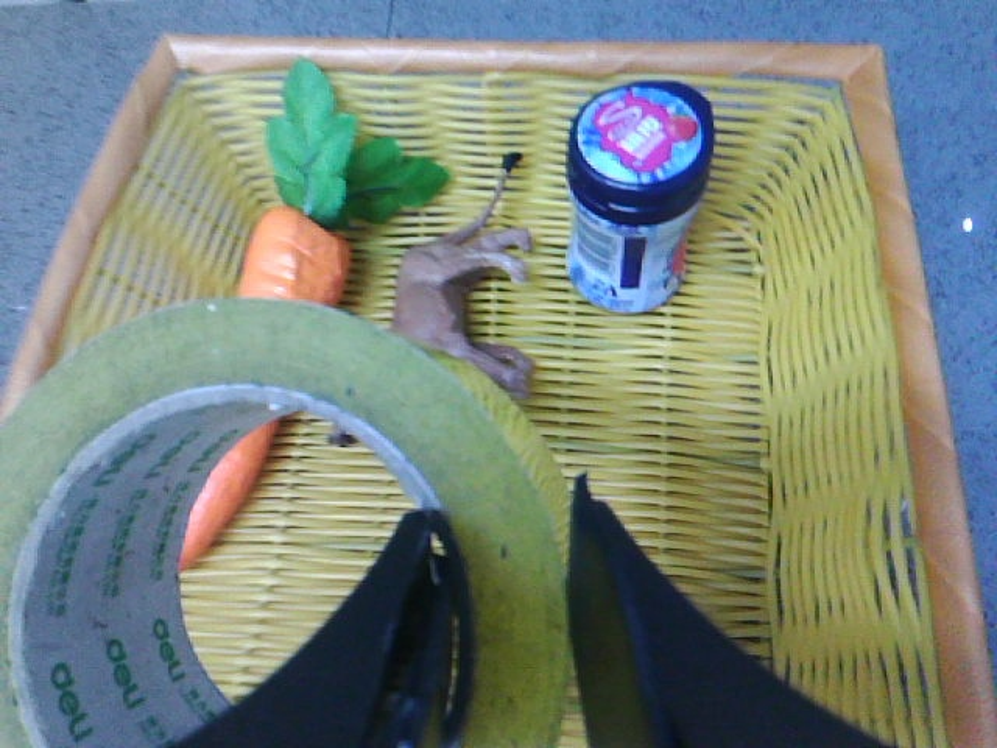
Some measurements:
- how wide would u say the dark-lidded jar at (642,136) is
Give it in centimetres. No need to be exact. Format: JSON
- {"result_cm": 4}
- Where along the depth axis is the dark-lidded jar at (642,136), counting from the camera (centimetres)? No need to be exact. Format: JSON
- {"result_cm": 26}
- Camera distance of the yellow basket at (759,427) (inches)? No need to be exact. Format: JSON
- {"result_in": 12}
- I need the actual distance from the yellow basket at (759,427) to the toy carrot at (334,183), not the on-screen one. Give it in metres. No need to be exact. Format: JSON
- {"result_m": 0.19}
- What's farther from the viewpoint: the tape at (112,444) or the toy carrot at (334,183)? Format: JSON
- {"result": "toy carrot"}
